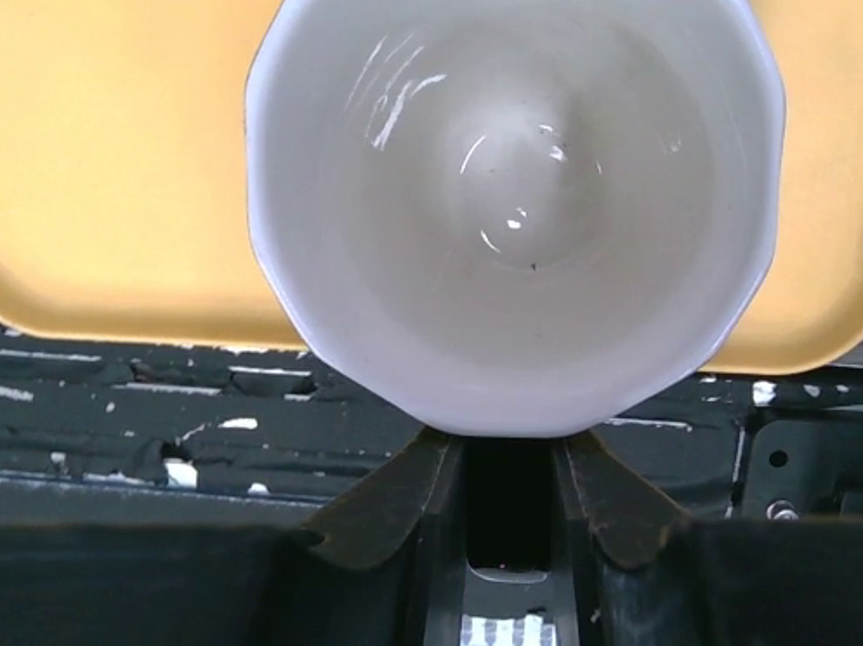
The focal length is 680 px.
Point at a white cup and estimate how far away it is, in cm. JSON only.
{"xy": [516, 115], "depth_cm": 12.9}
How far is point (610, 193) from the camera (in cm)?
12.9
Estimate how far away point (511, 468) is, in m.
0.118
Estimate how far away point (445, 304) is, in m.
0.124
